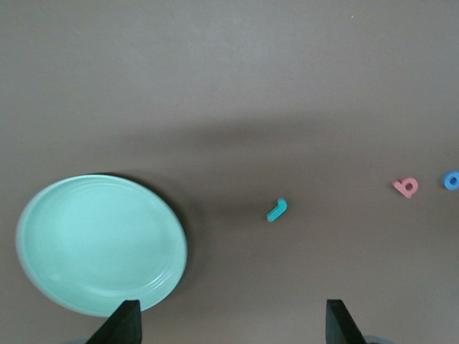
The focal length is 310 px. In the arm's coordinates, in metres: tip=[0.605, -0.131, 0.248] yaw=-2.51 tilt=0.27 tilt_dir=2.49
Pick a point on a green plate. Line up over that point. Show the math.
Green plate: pixel (101, 243)
Spot straight below the gripper: (229, 170)
Offset right in the image ~ -0.171 m
Offset up in the image ~ -0.086 m
Image right, in the arm's axes = (cos(yaw), sin(yaw)) = (cos(-2.51), sin(-2.51)) = (-0.807, -0.590)
Image up, in the arm's axes = (-sin(yaw), cos(yaw)) = (0.590, -0.807)
Move = offset right * image right + offset up * image up = -0.171 * (-0.807, -0.590) + (-0.086) * (0.590, -0.807) = (0.087, 0.170) m
Goal = tip + move = (0.605, -0.131) + (0.087, 0.170) = (0.692, 0.039) m
Distance to move = sqrt(0.087**2 + 0.170**2) = 0.191 m
Lined up before the move (within 0.02 m)? 0.191 >= 0.02, so no
